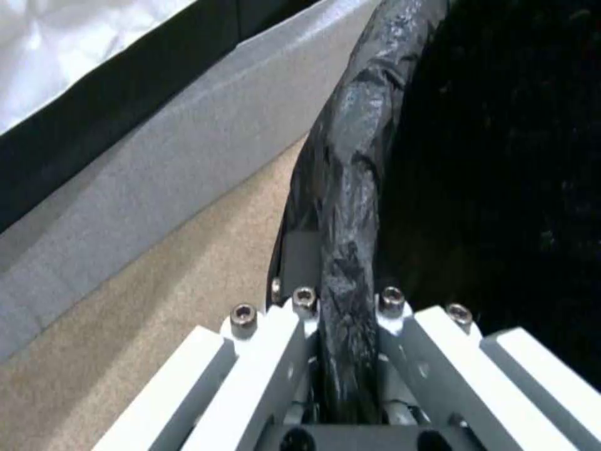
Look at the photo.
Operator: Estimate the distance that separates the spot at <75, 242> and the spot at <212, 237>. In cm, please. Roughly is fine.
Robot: It comes to 19 cm.
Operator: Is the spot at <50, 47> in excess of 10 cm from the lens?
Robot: yes
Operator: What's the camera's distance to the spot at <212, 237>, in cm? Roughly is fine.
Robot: 52 cm.
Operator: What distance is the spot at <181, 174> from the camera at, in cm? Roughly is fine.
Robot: The camera is 46 cm from the spot at <181, 174>.
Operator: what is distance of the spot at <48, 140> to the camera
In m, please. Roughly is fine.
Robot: It's about 0.26 m away.
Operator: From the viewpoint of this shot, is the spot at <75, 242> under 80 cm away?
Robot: yes
